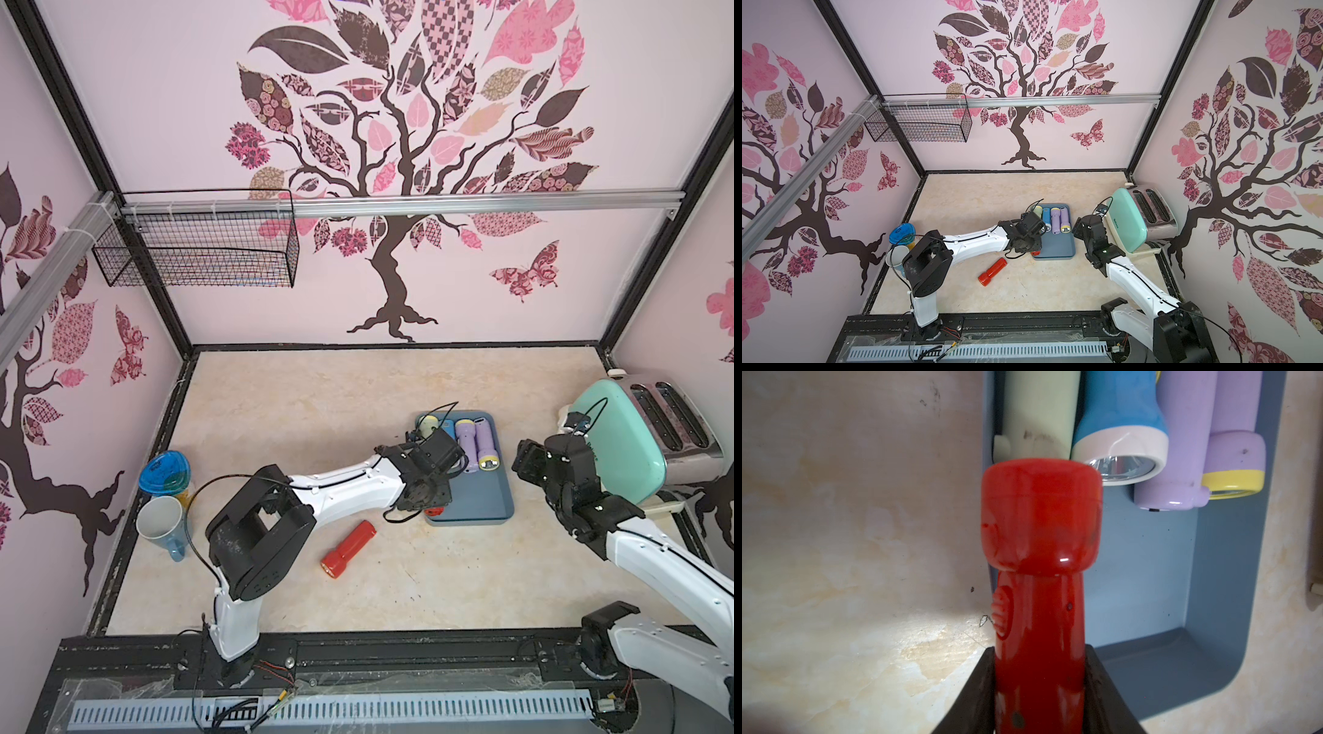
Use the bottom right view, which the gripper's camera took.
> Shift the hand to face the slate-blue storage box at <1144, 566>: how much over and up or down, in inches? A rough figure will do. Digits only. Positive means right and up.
[+3, +0]
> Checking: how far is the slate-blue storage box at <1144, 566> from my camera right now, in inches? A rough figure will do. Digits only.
6
